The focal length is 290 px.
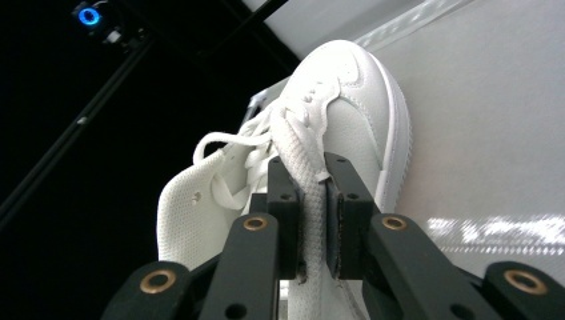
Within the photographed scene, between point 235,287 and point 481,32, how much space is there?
0.948 feet

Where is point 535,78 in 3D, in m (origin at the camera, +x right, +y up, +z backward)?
(0.171, 0.056, -0.193)

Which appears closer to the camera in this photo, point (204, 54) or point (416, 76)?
point (416, 76)

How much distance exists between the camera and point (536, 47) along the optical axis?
203 mm

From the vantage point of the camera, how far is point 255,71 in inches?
57.49

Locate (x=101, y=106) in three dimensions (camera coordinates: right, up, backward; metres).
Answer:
(-0.638, 0.194, -1.021)

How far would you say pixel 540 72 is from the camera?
19.3cm

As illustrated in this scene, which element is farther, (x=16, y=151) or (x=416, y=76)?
(x=16, y=151)

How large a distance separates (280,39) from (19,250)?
1.52 metres

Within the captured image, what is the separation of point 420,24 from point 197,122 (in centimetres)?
110.5

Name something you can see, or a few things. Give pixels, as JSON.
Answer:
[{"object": "white sneaker", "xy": [347, 114]}]

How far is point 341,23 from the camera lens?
155.1 cm

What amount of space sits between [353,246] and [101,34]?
132.3 cm

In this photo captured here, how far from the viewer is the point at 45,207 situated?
85.9 cm

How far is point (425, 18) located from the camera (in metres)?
0.28

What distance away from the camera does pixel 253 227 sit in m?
0.07

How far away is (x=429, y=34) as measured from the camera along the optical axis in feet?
0.93

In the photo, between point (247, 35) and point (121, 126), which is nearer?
point (121, 126)
